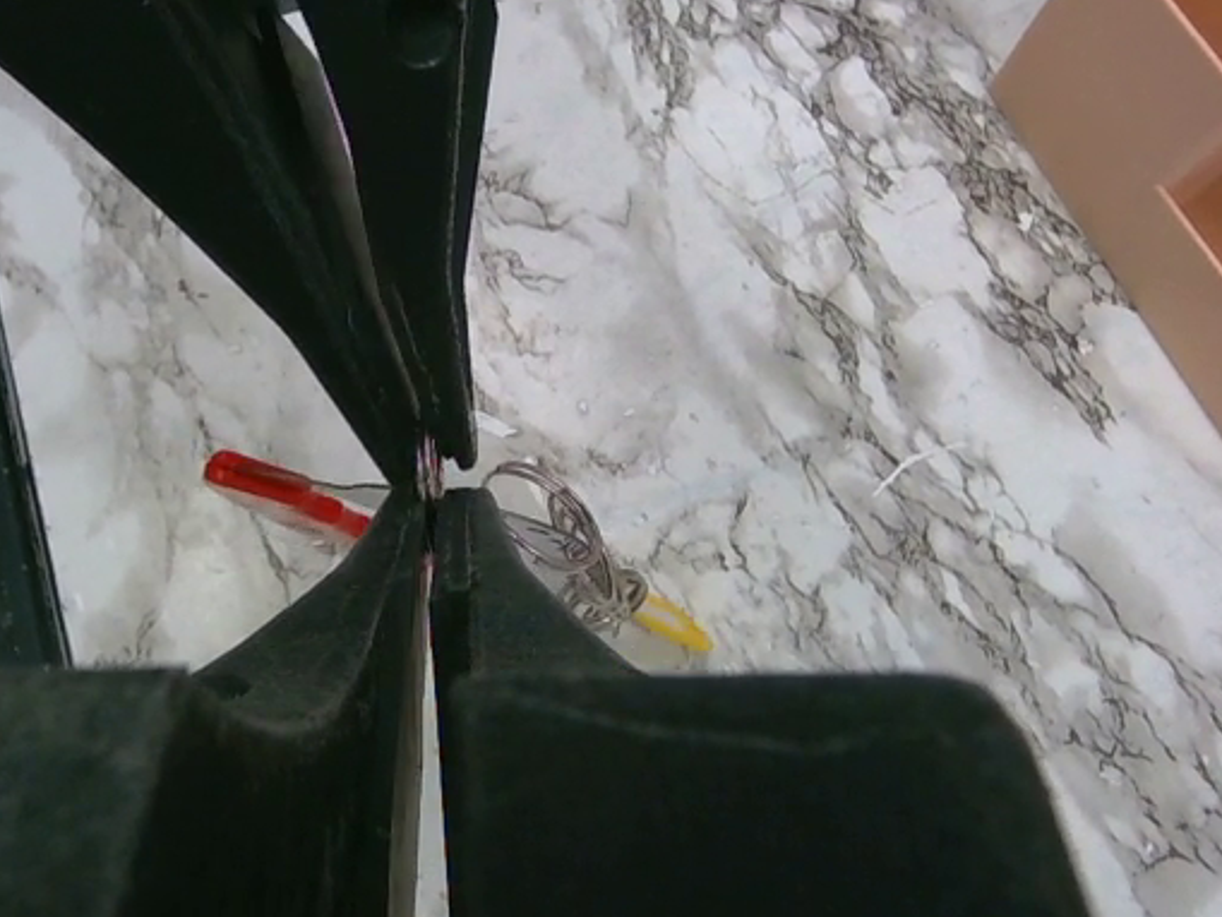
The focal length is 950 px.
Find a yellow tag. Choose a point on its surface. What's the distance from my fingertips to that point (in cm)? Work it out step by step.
Where the fingertips would meet: at (438, 502), depth: about 14.9 cm
Yellow tag: at (656, 615), depth: about 32.6 cm
Ahead = object depth - fingertip depth = 32.6 - 14.9 = 17.7 cm
Right of the fingertips: about 6.7 cm
Down from the fingertips: about 6.1 cm
Total distance = sqrt(ahead^2 + right^2 + down^2) = sqrt(17.7^2 + 6.7^2 + 6.1^2) = 19.9 cm
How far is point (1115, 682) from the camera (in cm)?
31.1
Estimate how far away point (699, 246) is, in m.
0.375
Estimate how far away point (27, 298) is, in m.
0.382
